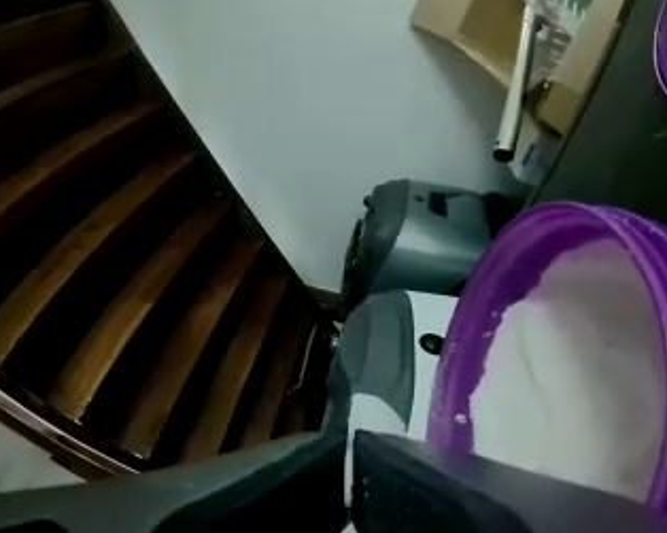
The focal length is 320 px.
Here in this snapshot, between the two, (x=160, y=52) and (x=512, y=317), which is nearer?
(x=512, y=317)

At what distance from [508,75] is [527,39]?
0.299 feet

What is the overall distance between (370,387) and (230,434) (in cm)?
107.4

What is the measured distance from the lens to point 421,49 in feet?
3.398

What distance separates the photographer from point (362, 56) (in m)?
1.092

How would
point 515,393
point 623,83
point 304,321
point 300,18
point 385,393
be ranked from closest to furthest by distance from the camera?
point 515,393 → point 623,83 → point 385,393 → point 300,18 → point 304,321

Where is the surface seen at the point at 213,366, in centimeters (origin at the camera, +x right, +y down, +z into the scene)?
(-54.3, 44.5, 137.1)

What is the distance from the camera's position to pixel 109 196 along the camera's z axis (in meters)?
1.077

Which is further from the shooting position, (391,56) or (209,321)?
(209,321)

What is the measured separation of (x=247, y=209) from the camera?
1.598m

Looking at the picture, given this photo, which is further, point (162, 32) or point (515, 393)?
point (162, 32)

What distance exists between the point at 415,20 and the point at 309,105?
1.708ft

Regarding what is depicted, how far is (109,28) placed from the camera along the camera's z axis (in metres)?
1.047

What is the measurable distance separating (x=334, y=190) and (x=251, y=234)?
51.8 cm

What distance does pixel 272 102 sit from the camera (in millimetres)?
1255

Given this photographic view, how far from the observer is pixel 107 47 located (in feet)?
3.600

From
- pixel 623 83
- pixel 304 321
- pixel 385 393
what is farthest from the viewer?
pixel 304 321

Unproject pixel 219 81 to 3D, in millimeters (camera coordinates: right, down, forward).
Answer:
(-482, -774, 1218)

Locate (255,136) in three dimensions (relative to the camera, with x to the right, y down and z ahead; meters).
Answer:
(-0.346, -0.573, 1.360)

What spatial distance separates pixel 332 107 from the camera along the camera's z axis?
48.58 inches

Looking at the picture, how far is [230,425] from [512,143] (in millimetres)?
1379

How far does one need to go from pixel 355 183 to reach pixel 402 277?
61.0 centimetres

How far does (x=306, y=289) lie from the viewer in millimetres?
1913
